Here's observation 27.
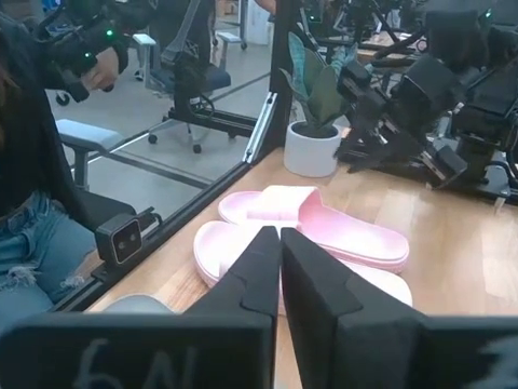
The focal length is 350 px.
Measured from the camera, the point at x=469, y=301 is 40.7cm away.
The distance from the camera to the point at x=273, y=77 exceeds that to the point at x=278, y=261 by 58.1cm.
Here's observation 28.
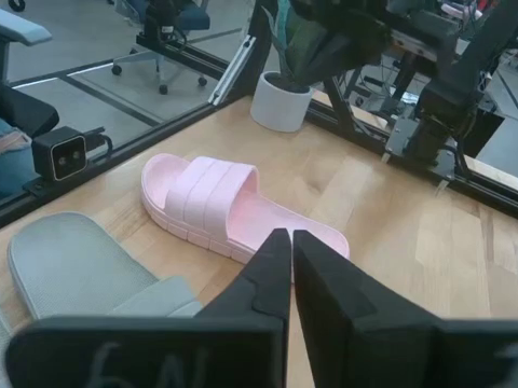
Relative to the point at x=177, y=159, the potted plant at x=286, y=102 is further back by 16.9cm.
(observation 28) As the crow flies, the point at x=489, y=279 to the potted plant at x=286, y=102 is 39.1cm.
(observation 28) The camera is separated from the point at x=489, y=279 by 45.6cm.
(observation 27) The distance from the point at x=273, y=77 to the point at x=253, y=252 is 63.0cm.
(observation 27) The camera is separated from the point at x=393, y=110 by 39.9cm.
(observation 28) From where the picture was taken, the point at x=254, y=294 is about 6.4cm away.
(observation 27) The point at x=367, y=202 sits 57.3cm from the camera.
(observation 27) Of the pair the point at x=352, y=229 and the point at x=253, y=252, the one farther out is the point at x=352, y=229.
